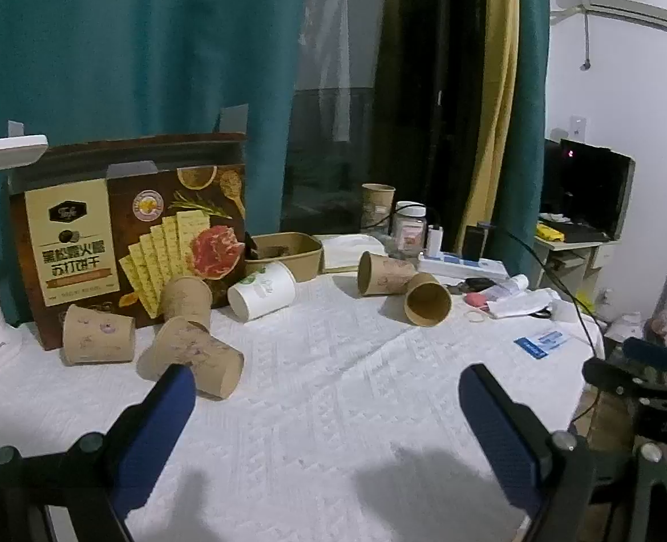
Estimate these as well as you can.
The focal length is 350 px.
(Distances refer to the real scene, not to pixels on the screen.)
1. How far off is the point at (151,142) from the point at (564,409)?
About 620 mm.
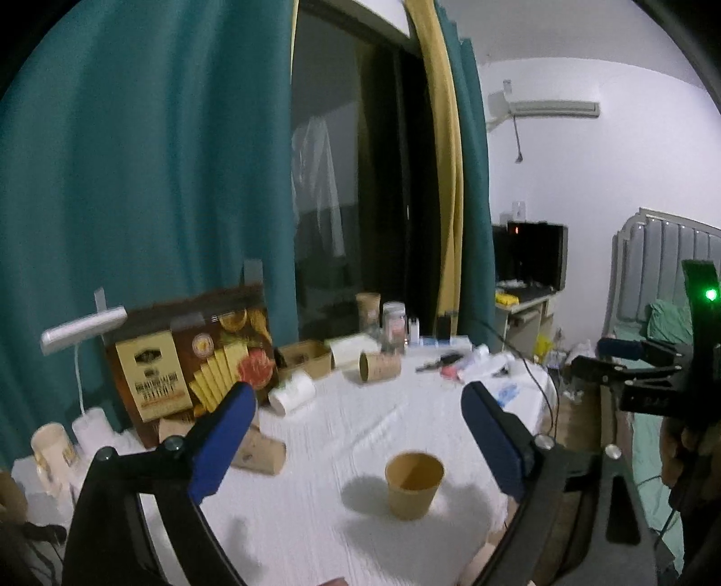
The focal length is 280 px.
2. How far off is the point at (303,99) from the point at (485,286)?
About 1242 mm.
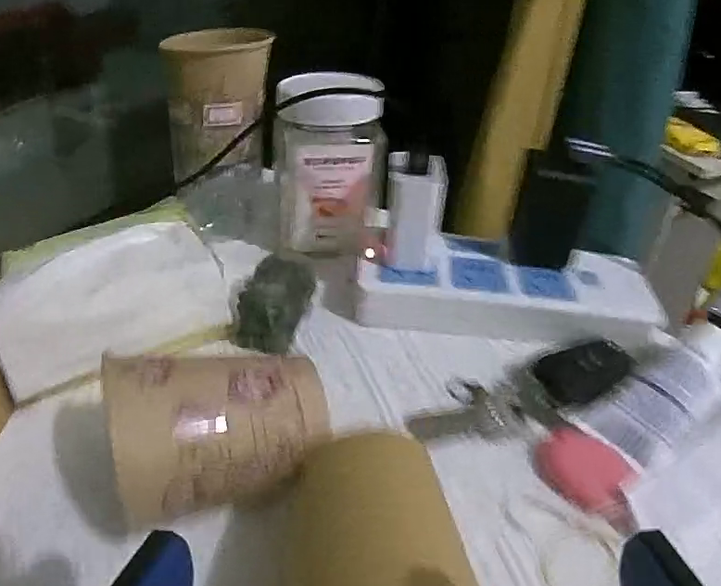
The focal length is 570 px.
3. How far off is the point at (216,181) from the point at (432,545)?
About 298 mm.
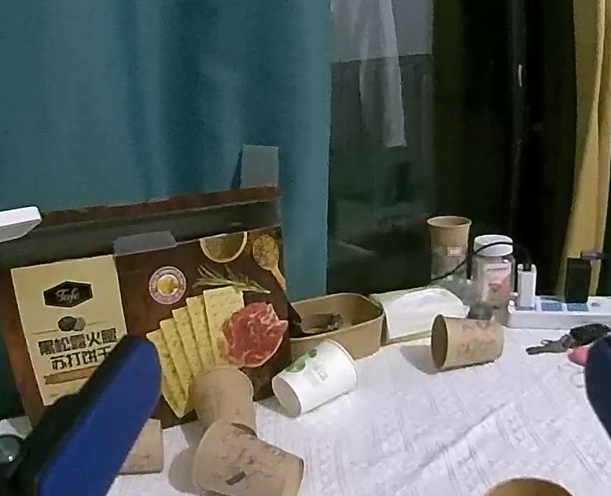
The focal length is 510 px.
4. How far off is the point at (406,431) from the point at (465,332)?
About 167 mm.
